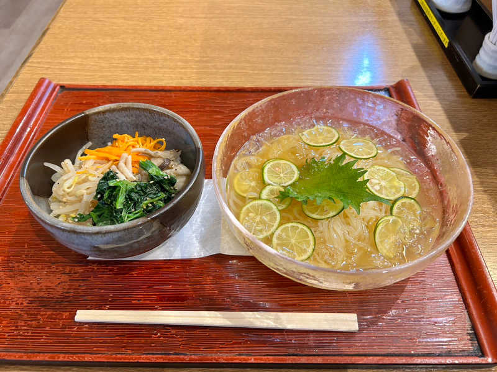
the wooden chopstick length estimate	7.8 in
the white paper napkin camera range	15.1 in
